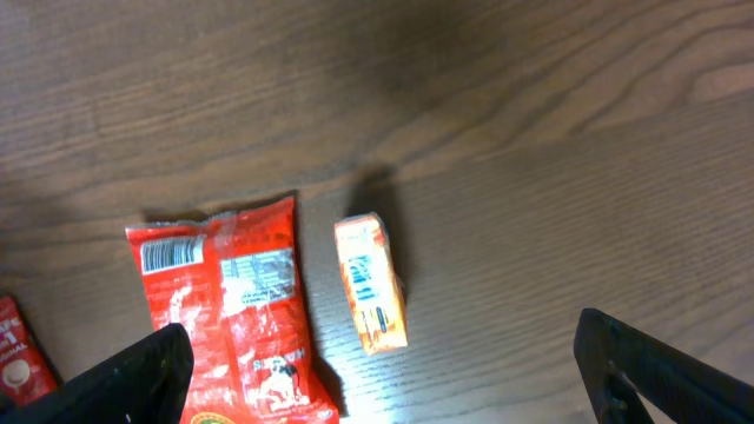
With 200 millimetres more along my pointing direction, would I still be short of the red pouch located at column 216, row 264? no
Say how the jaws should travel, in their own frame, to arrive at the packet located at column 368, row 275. left: 4 millimetres, down: 47 millimetres and forward: 103 millimetres
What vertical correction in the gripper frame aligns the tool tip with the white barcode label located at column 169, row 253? down: 51 millimetres
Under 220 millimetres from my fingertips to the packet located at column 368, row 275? yes
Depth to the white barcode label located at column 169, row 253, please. 235 millimetres
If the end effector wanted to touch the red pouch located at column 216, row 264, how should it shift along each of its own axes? left: 96 millimetres, down: 55 millimetres and forward: 125 millimetres
